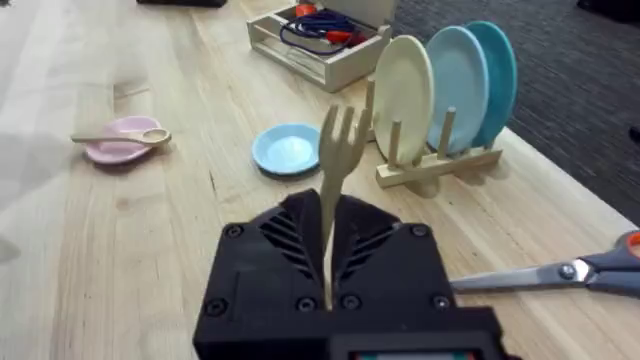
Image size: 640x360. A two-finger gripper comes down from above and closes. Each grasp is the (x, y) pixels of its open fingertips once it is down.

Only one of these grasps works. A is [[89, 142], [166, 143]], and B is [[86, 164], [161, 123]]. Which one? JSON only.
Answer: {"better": "B", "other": "too_narrow"}

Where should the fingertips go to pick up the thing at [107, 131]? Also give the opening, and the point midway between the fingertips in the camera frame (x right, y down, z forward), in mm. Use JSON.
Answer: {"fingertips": [[85, 160], [166, 127]], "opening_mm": 90, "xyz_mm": [-220, -35, 408]}

